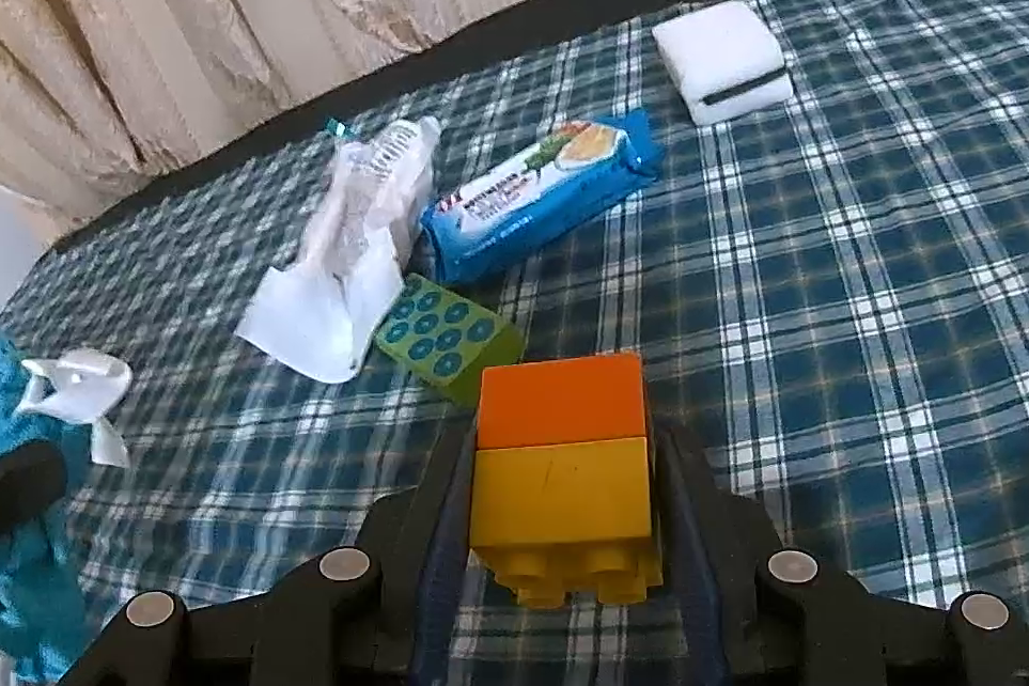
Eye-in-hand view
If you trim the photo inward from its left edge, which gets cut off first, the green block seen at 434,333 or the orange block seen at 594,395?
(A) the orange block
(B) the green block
(B) the green block

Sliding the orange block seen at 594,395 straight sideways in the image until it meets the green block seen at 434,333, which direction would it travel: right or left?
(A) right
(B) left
(B) left

